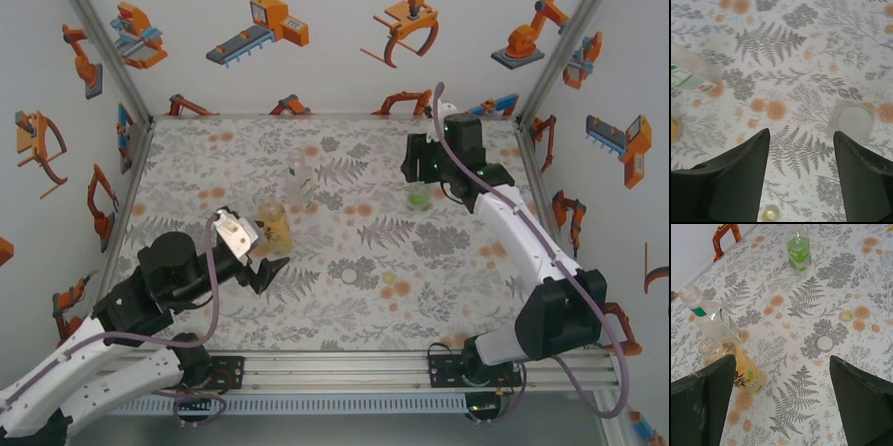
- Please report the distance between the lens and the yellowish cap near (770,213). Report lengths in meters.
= 0.350
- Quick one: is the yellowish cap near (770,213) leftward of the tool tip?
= Yes.
